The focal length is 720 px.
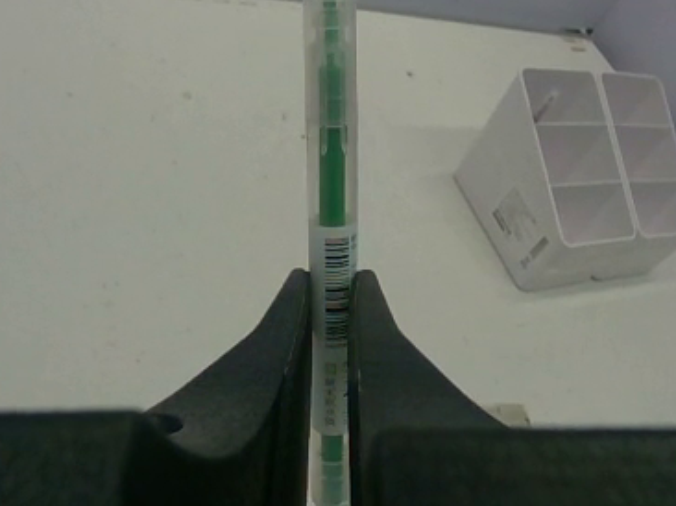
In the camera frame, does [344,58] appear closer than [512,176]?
Yes

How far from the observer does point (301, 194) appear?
606 mm

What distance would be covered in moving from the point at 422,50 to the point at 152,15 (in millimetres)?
307

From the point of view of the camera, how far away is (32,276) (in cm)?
47.4

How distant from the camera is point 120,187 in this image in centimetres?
54.3

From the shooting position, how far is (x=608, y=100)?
660 millimetres

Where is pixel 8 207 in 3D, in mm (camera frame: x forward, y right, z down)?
(496, -224, -31)

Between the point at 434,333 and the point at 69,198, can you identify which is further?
the point at 434,333

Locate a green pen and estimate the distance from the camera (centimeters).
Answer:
(329, 128), 13.1 centimeters

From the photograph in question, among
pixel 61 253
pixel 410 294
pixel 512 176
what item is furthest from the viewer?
pixel 512 176

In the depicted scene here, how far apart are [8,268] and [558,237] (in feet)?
1.340

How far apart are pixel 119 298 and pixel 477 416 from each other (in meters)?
0.436

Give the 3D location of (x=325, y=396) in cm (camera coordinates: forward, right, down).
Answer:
(14.4, -0.2, 2.8)

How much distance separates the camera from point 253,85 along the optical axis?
26.32 inches

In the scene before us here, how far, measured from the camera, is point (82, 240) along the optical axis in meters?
0.502

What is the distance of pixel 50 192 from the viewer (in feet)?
1.693

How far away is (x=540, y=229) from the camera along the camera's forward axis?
59.9cm

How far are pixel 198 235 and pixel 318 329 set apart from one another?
1.362 ft
